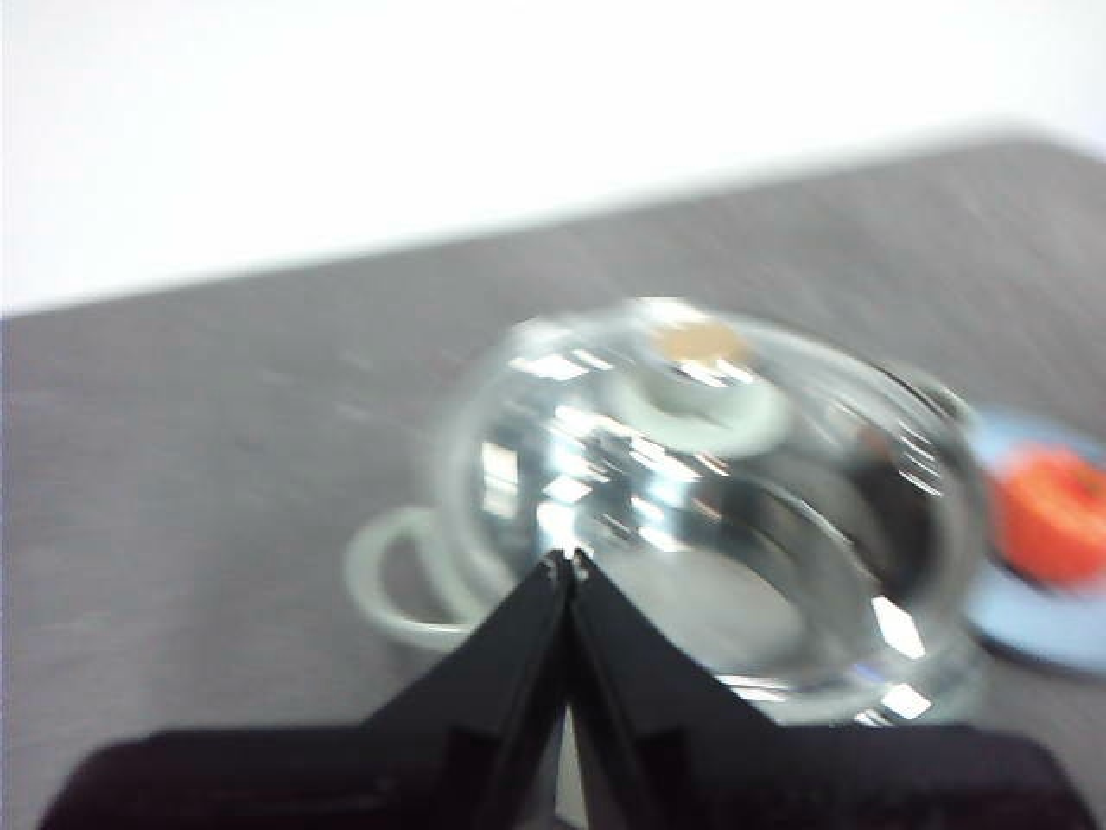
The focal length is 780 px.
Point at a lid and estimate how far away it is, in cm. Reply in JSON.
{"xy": [773, 493], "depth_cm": 42.7}
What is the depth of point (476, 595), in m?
0.287
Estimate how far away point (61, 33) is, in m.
0.621
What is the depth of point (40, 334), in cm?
68.0
